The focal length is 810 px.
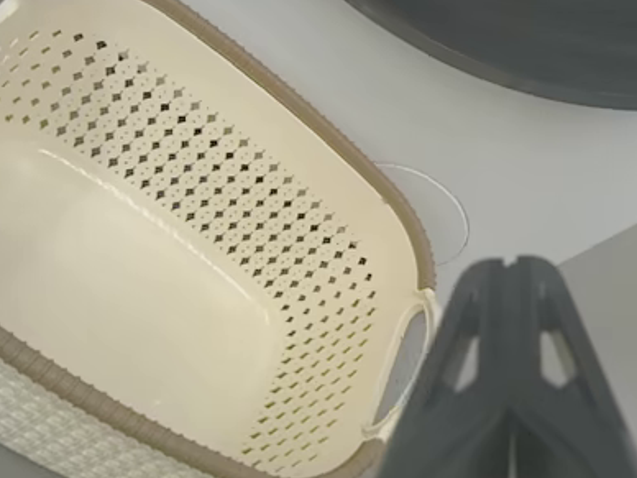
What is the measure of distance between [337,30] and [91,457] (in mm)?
267

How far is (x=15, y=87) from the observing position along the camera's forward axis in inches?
20.06

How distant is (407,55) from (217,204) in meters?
0.17

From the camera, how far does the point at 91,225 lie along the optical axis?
55.6cm

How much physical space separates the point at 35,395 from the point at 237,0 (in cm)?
26.2

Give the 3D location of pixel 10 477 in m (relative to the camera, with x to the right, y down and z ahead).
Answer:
(-0.150, 0.119, 0.471)

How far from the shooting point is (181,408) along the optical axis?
53.6cm

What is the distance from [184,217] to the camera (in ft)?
1.91

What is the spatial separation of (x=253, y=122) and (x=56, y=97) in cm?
11.5

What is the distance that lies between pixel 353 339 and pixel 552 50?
0.722 ft

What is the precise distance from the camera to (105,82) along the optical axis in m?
0.52

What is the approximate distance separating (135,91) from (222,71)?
0.06 metres

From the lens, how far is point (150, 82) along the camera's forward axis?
1.697ft

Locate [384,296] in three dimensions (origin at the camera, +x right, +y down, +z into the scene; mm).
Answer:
(43, 37, 521)

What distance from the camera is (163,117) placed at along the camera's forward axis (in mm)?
534

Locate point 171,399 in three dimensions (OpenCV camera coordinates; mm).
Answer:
(-84, 96, 535)

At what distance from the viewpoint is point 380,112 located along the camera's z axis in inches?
21.15

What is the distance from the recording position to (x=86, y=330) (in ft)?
1.73
